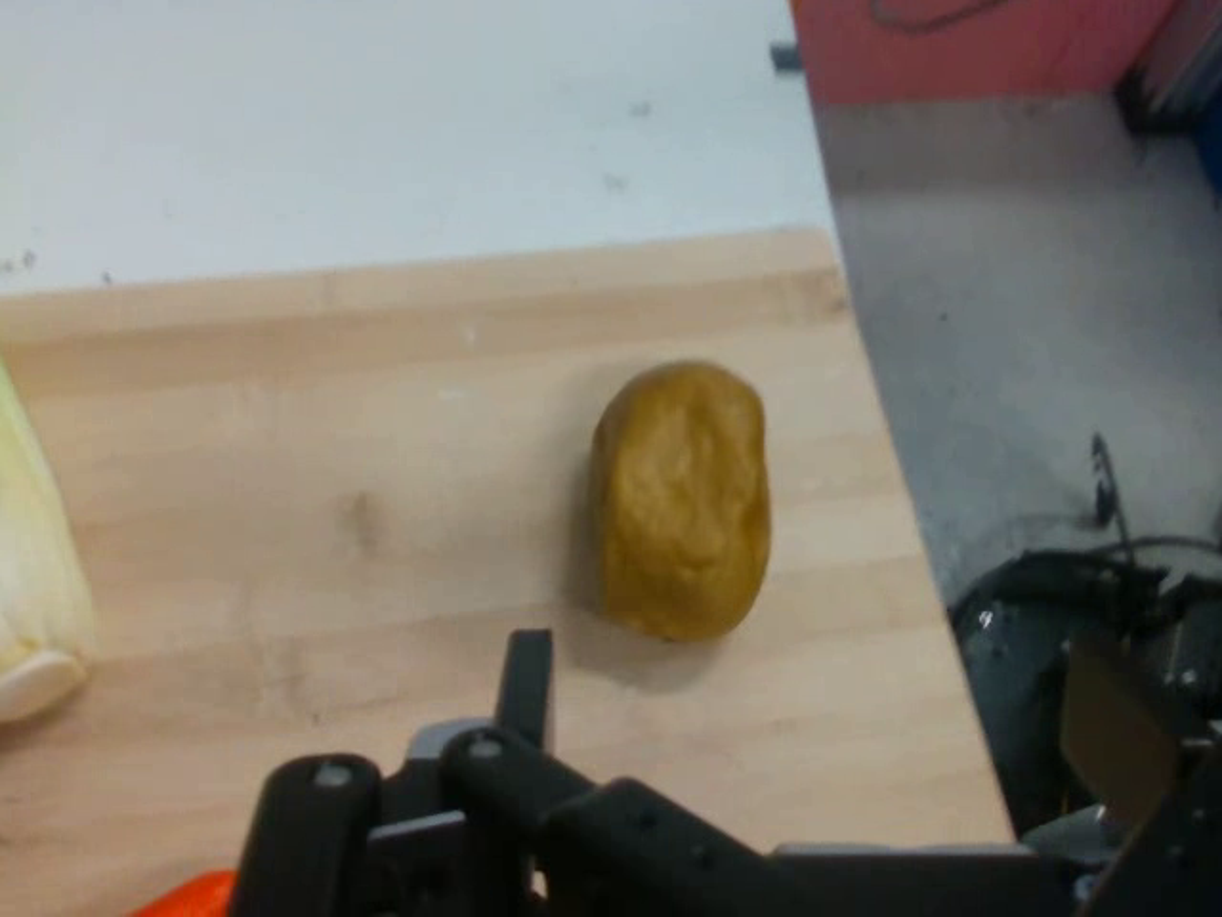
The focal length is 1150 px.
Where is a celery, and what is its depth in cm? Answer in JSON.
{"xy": [29, 612], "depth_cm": 32.6}
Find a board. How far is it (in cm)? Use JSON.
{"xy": [289, 514], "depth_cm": 38.6}
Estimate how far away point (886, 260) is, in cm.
109.8
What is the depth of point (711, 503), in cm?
35.3
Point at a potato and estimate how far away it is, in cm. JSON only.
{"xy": [684, 503], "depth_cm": 35.2}
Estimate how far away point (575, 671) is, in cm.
37.4
